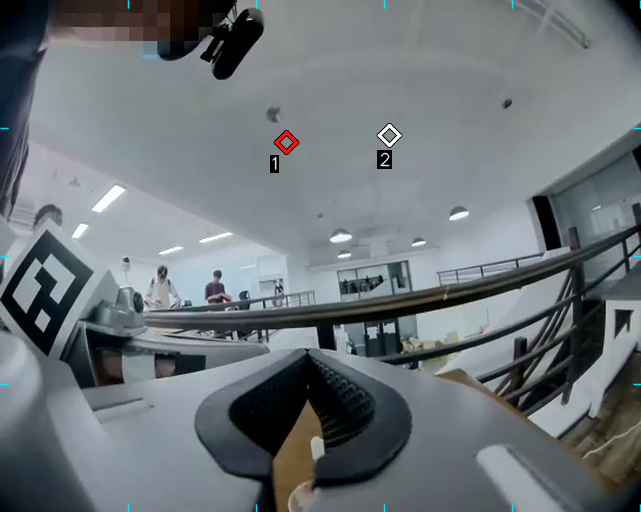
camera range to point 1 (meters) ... 2.53
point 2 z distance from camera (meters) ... 2.61
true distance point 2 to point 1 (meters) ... 1.75
